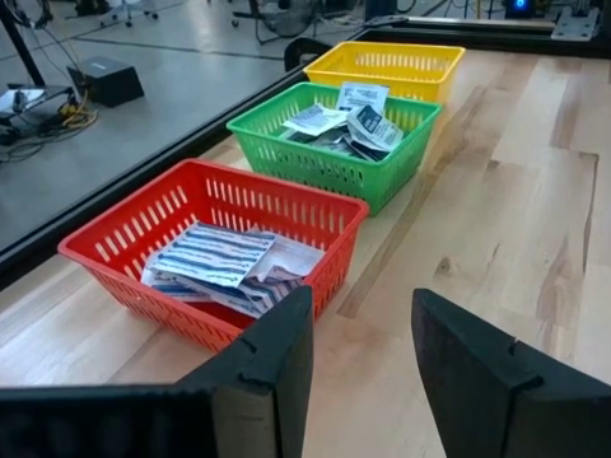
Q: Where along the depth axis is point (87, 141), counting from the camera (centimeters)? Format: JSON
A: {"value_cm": 249.0}
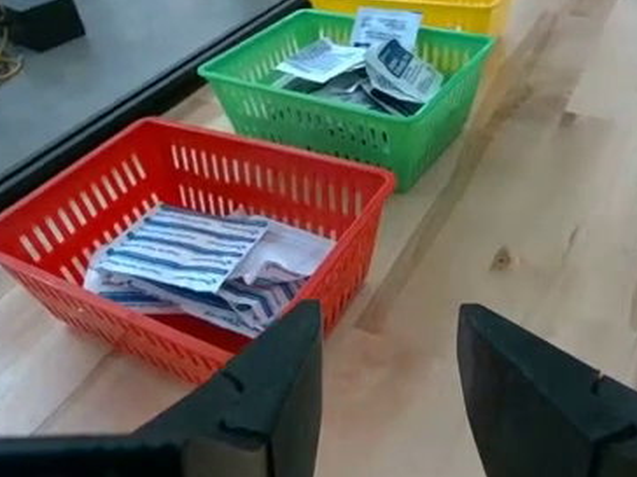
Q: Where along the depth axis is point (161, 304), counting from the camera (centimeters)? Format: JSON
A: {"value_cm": 24.3}
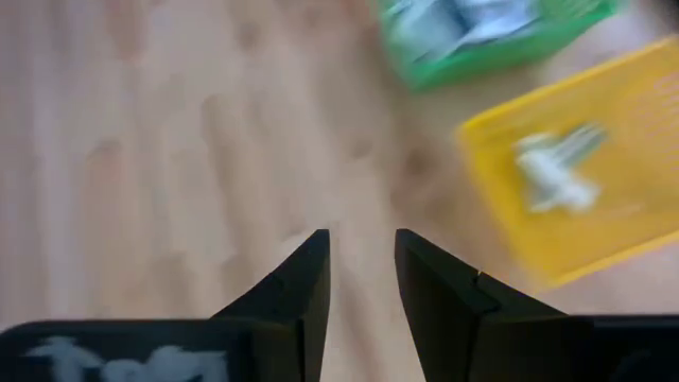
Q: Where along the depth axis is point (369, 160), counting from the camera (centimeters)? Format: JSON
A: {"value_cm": 28.7}
